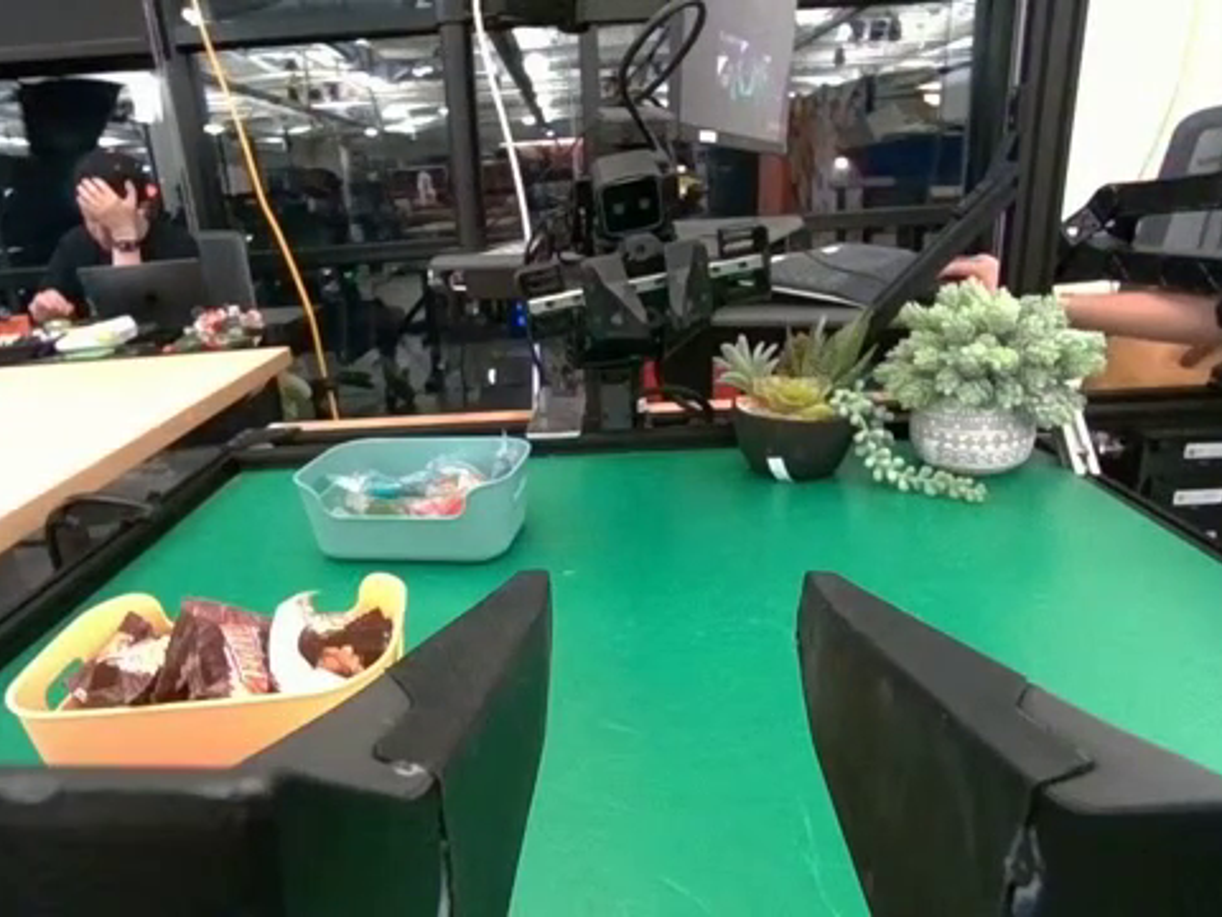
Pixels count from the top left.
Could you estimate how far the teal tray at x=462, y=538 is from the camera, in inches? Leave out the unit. 21
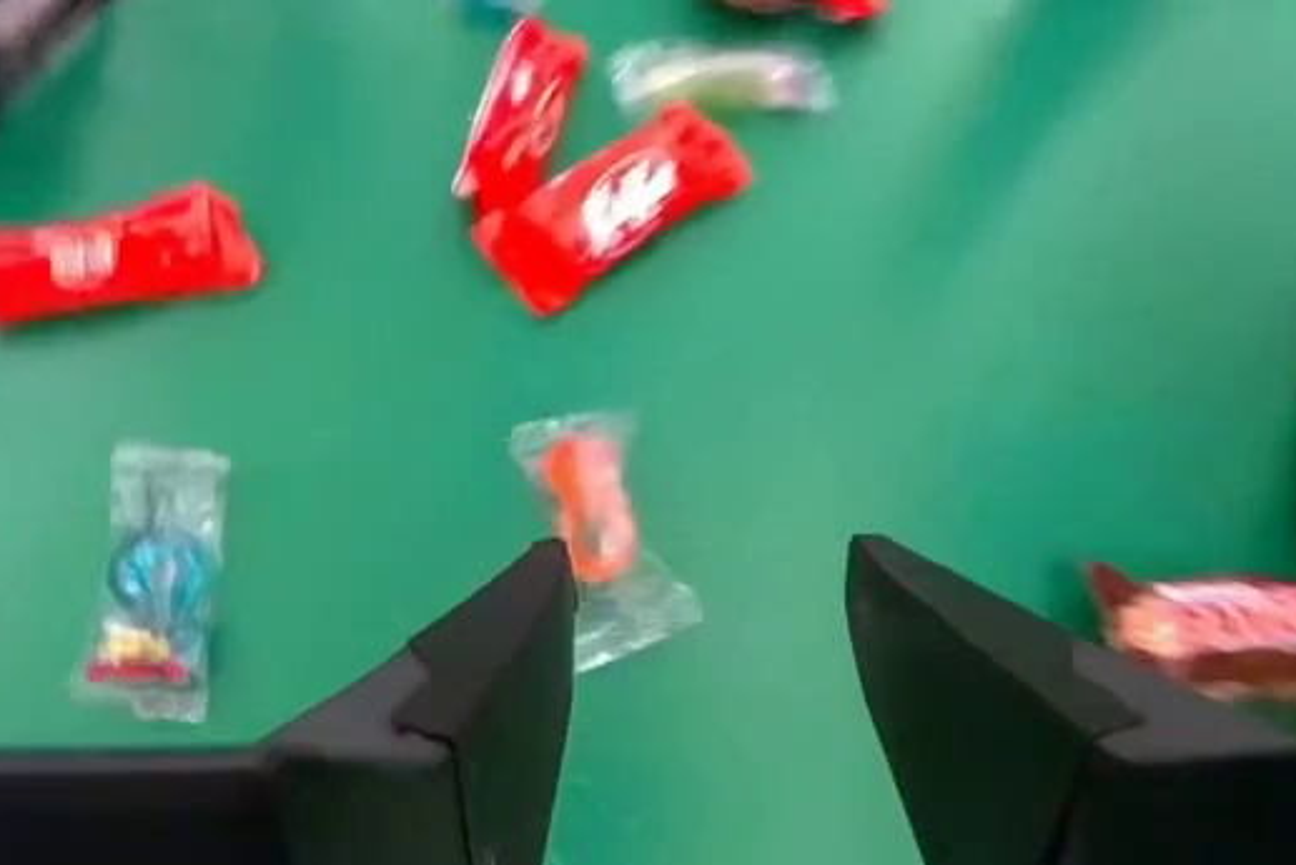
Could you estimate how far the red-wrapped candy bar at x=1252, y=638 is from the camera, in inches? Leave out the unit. 9
